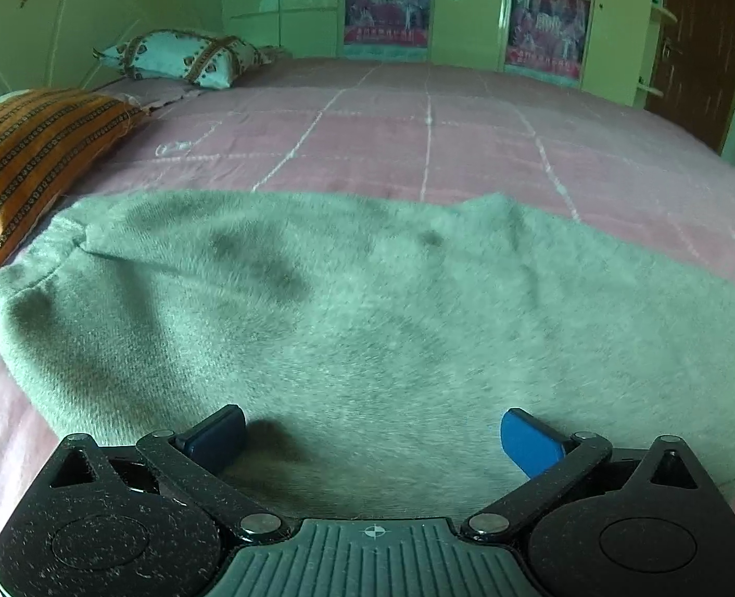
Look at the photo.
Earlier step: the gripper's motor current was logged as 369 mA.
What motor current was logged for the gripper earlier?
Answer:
The gripper's motor current was logged as 369 mA.
Estimate the camera's range to the white patterned pillow at [183, 56].
Answer:
26.7 inches
How far is it from pixel [547, 185] over to the white patterned pillow at [183, 56]?
Answer:
31.2 inches
I'm wondering how far the pink bedspread at [427, 134] is from the grey-green fleecy pants at [365, 296].
Answer:
13.3 inches
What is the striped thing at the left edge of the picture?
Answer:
An orange pillow
Is the grey-green fleecy pants at [365, 296] nearer than 15 inches to the camera or not? Return a boolean.
Answer:
True
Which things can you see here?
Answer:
Bed, bedspread, two pillows, grey-green fabric item, door, wall pictures, gripper
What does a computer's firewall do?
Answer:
Filters network traffic
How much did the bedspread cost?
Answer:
Can't tell from the photo
